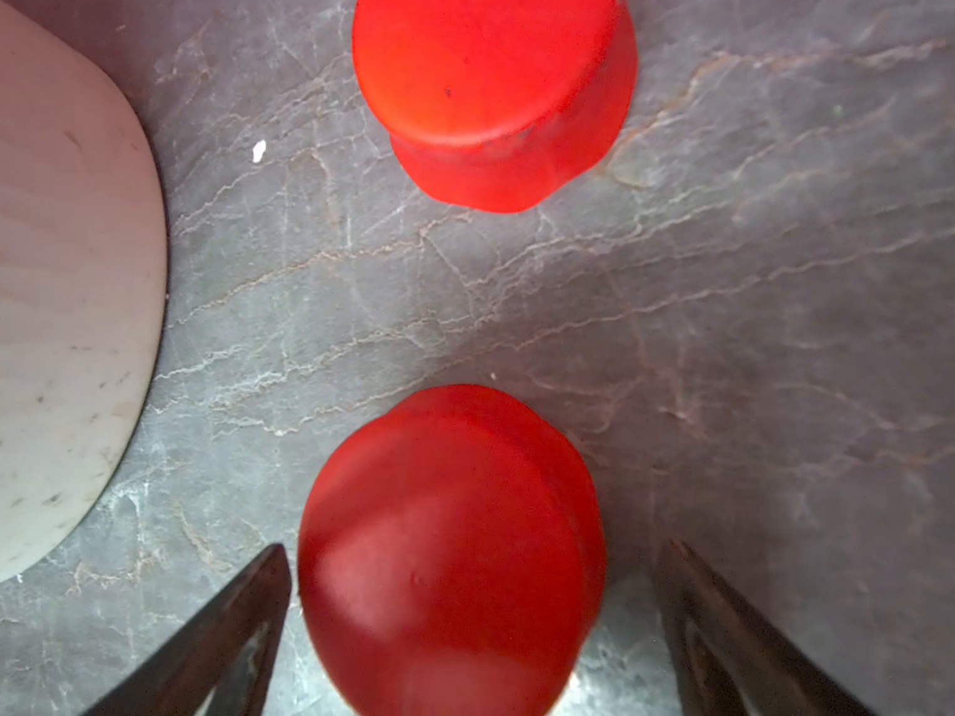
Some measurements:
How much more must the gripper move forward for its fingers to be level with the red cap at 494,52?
Estimated 44mm.
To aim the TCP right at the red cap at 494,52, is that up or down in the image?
Up, in its own frame.
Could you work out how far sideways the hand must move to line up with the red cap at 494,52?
My estimate is 5mm to the right.
